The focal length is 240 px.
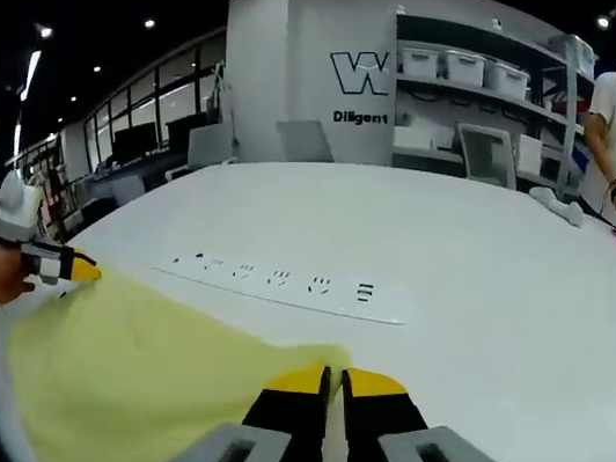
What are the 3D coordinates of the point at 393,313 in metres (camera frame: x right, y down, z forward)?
(0.069, 0.066, 0.182)

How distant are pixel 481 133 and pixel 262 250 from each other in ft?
3.691

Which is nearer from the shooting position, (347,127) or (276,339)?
(276,339)

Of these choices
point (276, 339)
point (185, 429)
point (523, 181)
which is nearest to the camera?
point (185, 429)

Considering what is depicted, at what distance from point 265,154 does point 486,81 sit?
2043 mm

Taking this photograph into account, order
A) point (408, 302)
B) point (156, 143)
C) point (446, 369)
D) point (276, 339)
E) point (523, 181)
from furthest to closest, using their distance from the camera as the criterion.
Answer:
point (156, 143)
point (523, 181)
point (408, 302)
point (276, 339)
point (446, 369)

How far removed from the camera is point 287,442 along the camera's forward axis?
0.049 m

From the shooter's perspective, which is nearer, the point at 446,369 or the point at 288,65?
the point at 446,369

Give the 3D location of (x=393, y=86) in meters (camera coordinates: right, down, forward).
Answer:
(0.540, -0.999, 1.375)

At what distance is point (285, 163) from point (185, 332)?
0.701 metres

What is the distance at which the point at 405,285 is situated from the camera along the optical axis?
0.212 metres

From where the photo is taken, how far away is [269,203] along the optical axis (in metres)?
0.437

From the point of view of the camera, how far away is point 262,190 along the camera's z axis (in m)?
0.519

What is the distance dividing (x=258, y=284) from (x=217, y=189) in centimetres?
41.3

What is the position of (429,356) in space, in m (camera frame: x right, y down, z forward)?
(0.084, 0.086, 0.139)

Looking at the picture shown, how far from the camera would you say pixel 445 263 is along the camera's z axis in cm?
24.0

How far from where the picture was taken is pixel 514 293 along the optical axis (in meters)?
0.180

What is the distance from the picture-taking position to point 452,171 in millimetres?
1885

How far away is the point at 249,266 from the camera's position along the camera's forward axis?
10.04 inches

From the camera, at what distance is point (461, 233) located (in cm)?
30.5

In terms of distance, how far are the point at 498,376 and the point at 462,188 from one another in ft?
1.753

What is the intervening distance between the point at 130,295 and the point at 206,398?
0.165m

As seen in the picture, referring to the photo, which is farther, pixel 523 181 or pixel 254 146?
pixel 254 146
